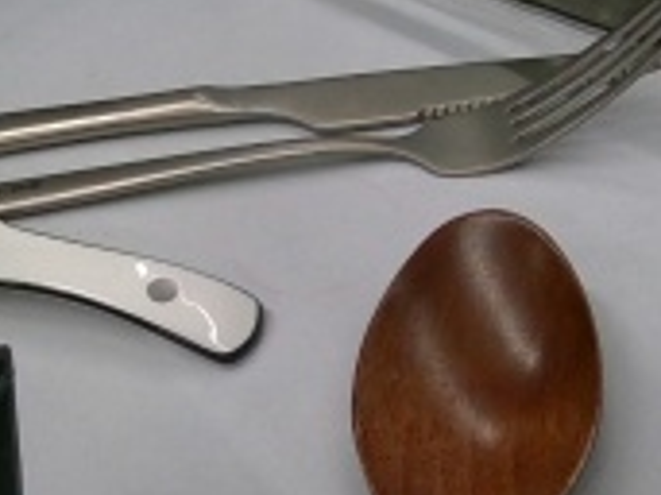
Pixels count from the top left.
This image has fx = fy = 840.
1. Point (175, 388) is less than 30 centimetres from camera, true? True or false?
true
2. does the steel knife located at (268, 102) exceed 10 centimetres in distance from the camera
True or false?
true
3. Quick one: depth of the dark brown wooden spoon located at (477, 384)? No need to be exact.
14 centimetres
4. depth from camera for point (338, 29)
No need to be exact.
25 centimetres
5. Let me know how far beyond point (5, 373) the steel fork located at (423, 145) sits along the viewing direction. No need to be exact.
12 centimetres
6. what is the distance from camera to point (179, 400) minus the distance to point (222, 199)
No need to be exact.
-4 centimetres
